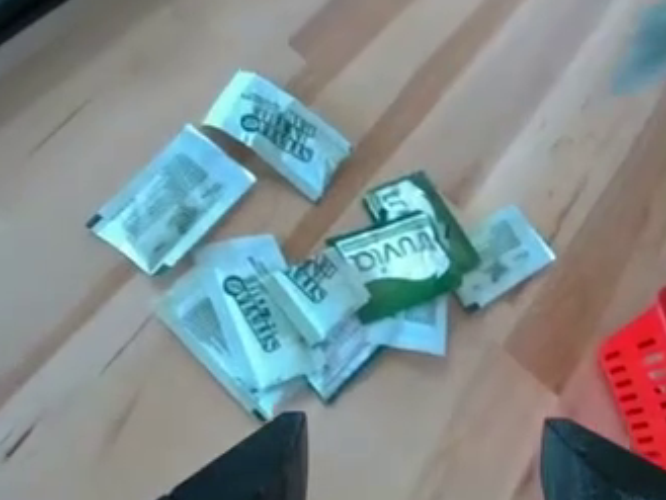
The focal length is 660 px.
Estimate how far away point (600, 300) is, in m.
0.340
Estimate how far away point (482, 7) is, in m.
0.366
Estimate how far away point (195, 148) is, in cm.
26.9
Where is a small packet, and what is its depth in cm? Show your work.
Position in the image: (193, 183)
Opposite edges: (142, 173), (203, 234)
Size in pixels = √((203 - 142)² + (234 - 173)²) = 86 px
Physical size ≈ 3.4 cm
Distance = focal length · physical size / size in pixels = 660 · 3.4 / 86 = 26.1 cm
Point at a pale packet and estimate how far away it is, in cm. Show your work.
Position in the image: (517, 254)
Opposite edges: (477, 231), (514, 288)
Size in pixels = √((514 - 477)² + (288 - 231)²) = 68 px
Physical size ≈ 3.2 cm
Distance = focal length · physical size / size in pixels = 660 · 3.2 / 68 = 31.1 cm
